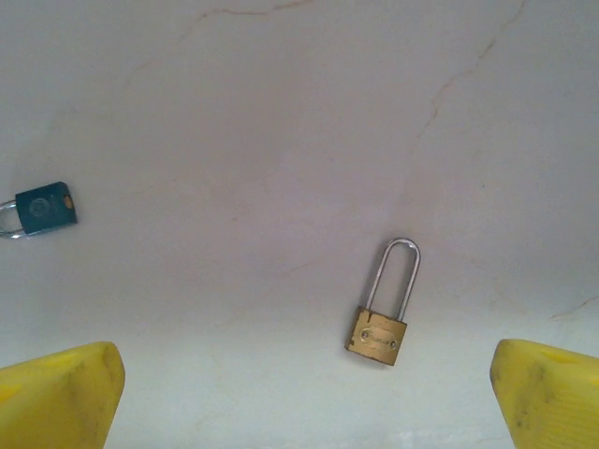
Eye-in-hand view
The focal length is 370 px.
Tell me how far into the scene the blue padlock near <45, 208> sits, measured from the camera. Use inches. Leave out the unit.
7.9
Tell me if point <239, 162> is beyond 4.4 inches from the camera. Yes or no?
yes
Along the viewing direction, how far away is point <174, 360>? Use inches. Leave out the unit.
8.2
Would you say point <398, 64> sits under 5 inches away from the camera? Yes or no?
no
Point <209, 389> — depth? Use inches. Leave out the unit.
8.2
